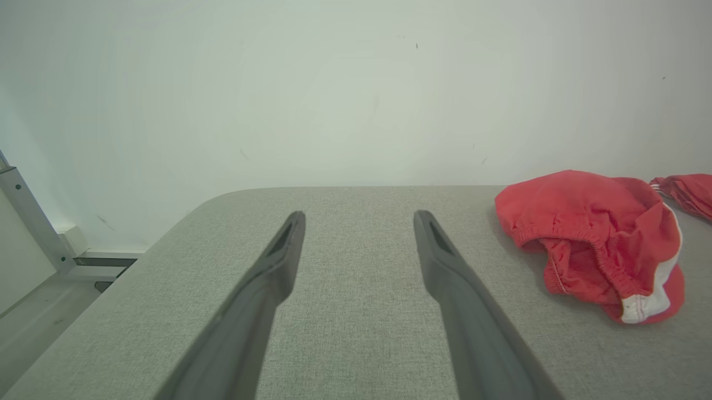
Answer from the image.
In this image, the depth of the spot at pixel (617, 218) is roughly 0.262 m.
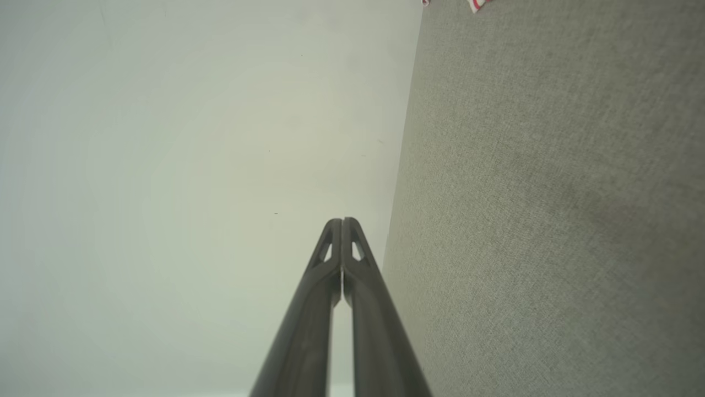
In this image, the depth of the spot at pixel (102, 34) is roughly 0.394 m.
